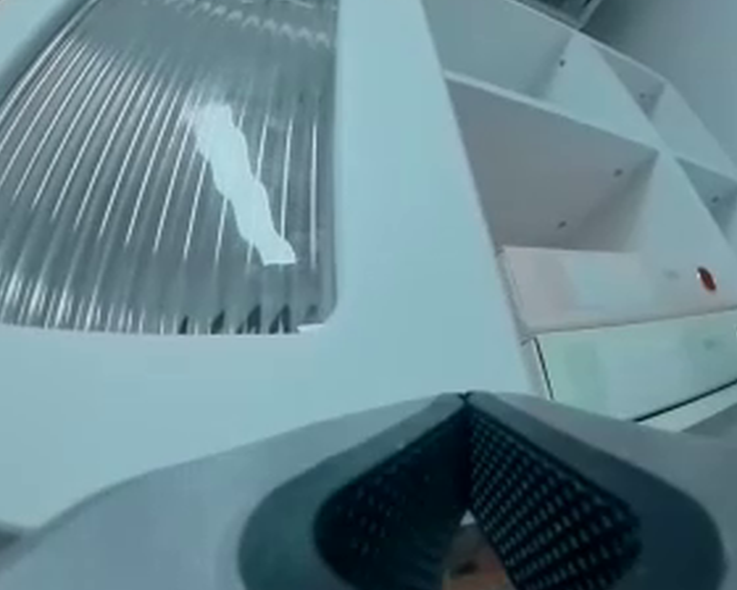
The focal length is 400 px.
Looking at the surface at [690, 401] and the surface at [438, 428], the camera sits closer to the surface at [438, 428].
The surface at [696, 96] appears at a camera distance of 801 mm.
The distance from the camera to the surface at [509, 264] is 236 mm.
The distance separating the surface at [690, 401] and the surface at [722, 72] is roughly 1118 mm.
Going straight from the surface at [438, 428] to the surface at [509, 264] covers 163 mm.
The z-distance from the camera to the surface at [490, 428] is 99 mm.
